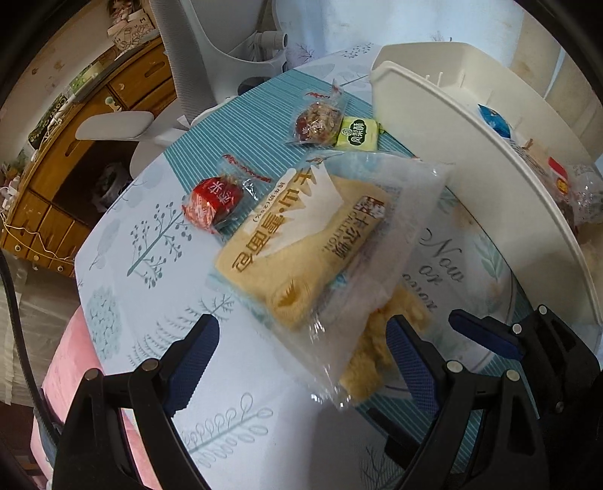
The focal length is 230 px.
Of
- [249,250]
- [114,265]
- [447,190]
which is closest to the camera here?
[249,250]

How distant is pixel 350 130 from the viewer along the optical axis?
0.644 feet

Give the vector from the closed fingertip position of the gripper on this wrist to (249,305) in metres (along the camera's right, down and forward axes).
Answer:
(-0.039, 0.004, 0.043)

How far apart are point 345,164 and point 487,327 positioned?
14.8 cm

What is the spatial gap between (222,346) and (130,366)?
0.117 m

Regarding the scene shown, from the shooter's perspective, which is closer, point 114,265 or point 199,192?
point 199,192

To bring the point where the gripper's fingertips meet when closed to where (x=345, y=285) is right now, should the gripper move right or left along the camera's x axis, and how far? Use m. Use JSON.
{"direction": "right", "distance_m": 0.024}

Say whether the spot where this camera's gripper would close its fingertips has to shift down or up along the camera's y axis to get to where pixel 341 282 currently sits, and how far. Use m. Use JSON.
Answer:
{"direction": "up", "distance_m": 0.021}

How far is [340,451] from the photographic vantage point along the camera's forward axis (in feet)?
0.422

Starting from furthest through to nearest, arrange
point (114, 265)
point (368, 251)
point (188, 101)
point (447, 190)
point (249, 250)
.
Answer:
1. point (188, 101)
2. point (114, 265)
3. point (447, 190)
4. point (249, 250)
5. point (368, 251)

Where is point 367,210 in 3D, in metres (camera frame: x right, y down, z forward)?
(0.036, -0.024, 0.119)

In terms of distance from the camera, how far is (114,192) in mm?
897

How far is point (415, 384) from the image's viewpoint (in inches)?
2.90

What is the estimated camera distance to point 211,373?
160 mm

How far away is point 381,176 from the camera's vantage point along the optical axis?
0.146m

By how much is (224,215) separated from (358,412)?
0.184 m

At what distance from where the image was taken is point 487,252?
0.524 ft

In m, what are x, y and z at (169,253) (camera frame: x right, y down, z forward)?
(-0.126, -0.003, 0.198)

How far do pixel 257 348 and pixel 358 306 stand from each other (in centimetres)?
8.6

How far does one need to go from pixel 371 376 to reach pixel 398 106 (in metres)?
0.212

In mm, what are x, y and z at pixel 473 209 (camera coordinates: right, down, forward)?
(154, -42, 162)

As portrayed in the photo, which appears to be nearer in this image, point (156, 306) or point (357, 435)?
point (357, 435)

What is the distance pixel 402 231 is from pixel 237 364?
5.86 inches

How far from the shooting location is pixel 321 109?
0.635 feet

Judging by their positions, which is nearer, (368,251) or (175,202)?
(368,251)

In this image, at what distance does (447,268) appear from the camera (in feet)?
0.531

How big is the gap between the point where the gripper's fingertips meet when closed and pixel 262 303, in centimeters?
2.3
